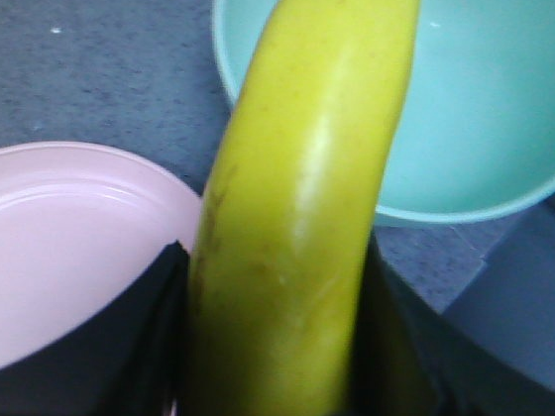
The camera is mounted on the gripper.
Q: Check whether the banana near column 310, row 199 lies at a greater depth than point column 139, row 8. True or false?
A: false
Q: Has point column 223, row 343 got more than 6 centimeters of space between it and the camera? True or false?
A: true
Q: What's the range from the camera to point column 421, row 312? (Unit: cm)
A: 9.4 centimeters
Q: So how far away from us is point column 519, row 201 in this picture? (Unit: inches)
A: 7.9 inches
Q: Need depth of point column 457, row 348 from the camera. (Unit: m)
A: 0.082 meters
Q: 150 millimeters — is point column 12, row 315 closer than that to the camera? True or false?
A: false
